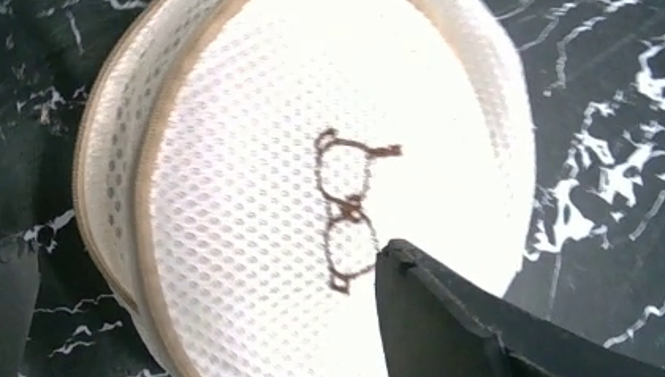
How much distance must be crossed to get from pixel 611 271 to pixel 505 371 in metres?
0.279

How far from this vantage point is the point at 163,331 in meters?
0.200

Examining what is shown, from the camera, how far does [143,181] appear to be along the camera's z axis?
0.191 m

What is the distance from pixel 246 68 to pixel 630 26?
22.4 cm

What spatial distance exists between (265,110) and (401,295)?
0.111 m

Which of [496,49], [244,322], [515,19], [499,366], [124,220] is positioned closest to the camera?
[499,366]

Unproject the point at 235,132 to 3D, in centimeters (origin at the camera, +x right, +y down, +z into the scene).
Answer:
(-3.2, -1.8, 21.8)

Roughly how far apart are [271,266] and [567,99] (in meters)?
0.182

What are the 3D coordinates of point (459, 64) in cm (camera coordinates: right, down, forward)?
(4.7, -4.7, 26.9)

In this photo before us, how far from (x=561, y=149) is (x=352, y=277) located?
145 mm

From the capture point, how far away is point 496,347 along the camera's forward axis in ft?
0.289

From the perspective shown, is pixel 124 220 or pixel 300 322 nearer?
pixel 124 220

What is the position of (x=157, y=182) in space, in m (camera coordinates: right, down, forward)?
(-0.054, -0.002, 0.205)

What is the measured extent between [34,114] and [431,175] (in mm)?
148

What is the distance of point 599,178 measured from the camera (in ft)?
1.115

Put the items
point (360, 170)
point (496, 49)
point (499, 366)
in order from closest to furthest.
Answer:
point (499, 366) → point (360, 170) → point (496, 49)

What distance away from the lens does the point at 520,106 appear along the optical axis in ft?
0.957

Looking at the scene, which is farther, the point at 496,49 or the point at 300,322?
the point at 496,49

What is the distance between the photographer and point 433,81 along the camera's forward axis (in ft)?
0.855

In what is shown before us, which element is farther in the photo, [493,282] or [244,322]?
[493,282]

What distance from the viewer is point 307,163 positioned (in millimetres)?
233

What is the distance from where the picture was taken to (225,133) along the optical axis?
0.707 feet

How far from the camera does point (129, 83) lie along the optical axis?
199 millimetres
